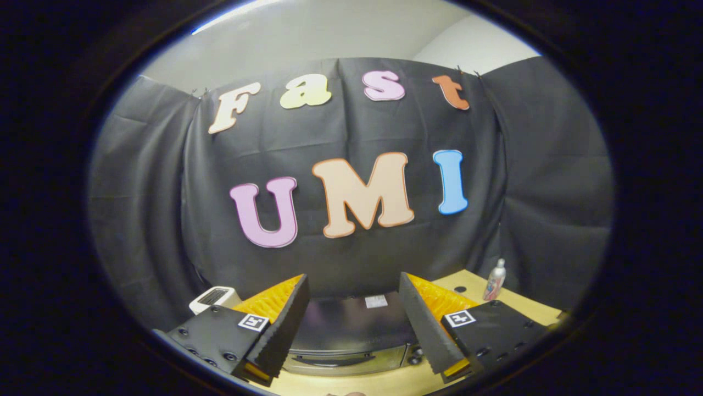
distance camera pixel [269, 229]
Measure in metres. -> I'd say 0.615 metres.
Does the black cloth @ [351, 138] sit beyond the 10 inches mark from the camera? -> Yep.
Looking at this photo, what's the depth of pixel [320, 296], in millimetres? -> Estimated at 644 millimetres.
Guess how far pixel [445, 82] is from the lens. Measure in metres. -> Roughly 0.683 metres.
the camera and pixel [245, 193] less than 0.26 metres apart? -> Nope.
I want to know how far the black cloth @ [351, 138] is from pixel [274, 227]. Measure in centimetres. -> roughly 47.6 centimetres
